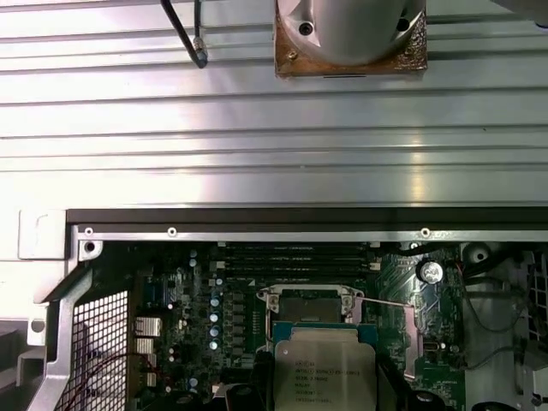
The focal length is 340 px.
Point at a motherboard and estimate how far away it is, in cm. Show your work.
Location: (219, 303)
Endpoints: (135, 321), (462, 328)
Size in the image = √((462 - 135)² + (328 - 321)²) = 327 px
Actual size ≈ 30.1 cm
Depth = focal length · actual size / size in the image = 340 · 30.1 / 327 = 31.3 cm
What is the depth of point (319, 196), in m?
0.35
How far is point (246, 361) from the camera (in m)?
0.32
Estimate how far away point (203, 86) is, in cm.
36.6
